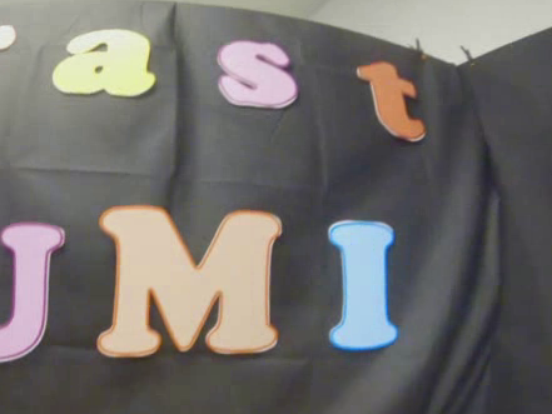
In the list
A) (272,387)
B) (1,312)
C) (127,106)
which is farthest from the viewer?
(127,106)

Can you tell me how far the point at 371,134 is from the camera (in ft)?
3.26

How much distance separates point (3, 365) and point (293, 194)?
2.291 ft

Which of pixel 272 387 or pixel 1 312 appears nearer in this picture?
pixel 1 312

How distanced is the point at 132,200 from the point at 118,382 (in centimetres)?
39.6

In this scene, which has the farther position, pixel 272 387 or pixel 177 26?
pixel 177 26

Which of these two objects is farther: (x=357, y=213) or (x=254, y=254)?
(x=357, y=213)

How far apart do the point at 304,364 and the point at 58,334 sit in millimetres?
485

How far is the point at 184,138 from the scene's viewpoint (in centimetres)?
82.4

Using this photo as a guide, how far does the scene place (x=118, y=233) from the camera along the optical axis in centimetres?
71.7

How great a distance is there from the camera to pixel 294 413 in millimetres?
727

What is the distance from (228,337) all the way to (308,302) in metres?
0.18

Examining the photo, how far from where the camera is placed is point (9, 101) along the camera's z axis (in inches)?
28.64

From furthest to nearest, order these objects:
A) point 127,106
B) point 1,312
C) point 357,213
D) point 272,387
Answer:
point 357,213, point 127,106, point 272,387, point 1,312

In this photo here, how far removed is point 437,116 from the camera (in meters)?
1.11

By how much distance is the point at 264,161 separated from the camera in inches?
34.11

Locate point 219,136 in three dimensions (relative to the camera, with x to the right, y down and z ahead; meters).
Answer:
(-0.109, -0.169, 0.852)

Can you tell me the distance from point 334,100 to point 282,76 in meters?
0.14

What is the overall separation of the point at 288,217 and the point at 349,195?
0.17m

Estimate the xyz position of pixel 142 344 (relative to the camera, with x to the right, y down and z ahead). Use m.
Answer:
(-0.234, 0.284, 0.670)

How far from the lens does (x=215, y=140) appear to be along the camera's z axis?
0.85 metres

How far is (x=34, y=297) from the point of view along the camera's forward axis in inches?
24.66

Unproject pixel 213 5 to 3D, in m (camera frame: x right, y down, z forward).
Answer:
(-0.103, -0.642, 1.005)
